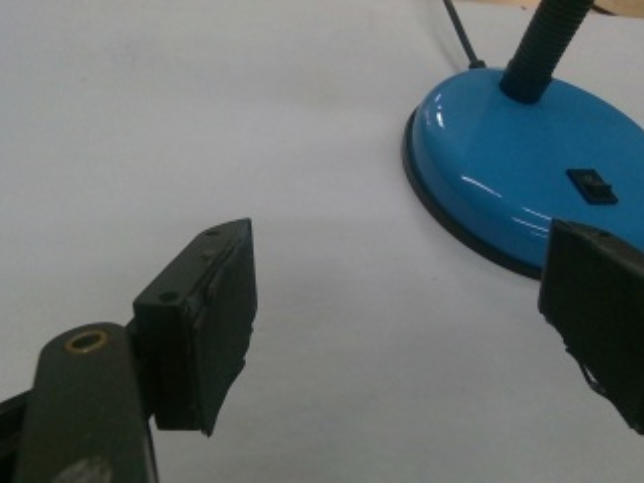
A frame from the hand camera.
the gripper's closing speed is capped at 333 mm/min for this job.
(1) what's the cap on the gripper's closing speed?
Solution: it's capped at 333 mm/min.
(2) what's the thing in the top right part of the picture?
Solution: a blue lamp base
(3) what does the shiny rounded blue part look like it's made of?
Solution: it looks like glossy painted metal or plastic.
(4) Report the point-to-point distance between the small black switch at (594, 186) and the spot at (83, 186). Reply in plain English.
Solution: That's roughly 215 mm.
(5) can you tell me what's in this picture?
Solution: a black two-fingered gripper is over a pale surface, with the round blue base of what looks like a desk lamp at the upper right.
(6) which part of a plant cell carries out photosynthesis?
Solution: the chloroplast
